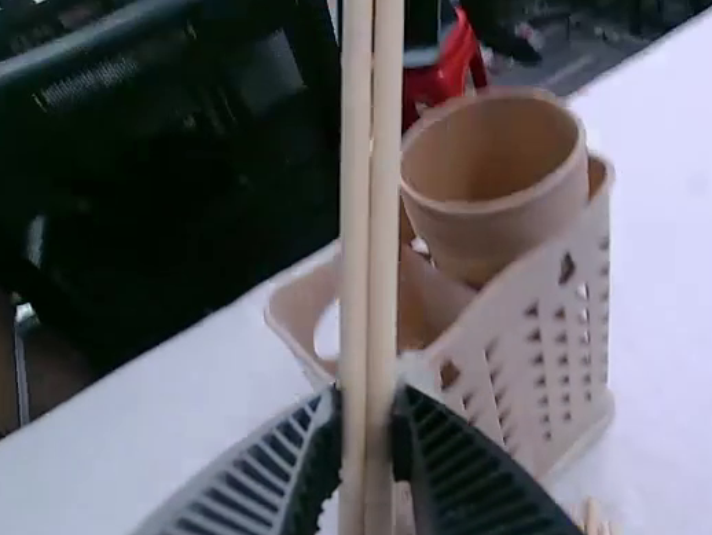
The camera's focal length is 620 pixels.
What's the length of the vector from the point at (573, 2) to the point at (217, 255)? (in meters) 1.950
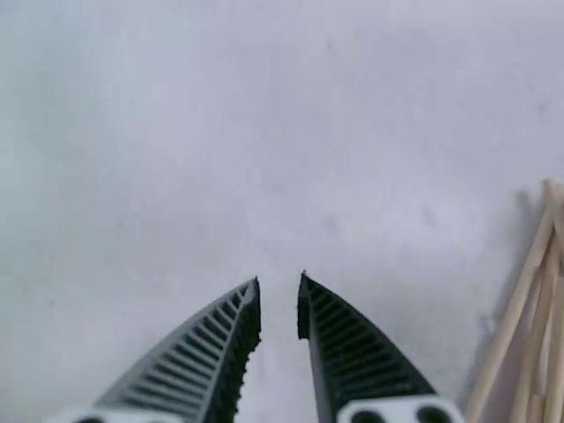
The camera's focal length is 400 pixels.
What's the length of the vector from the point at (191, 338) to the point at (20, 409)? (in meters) 0.135
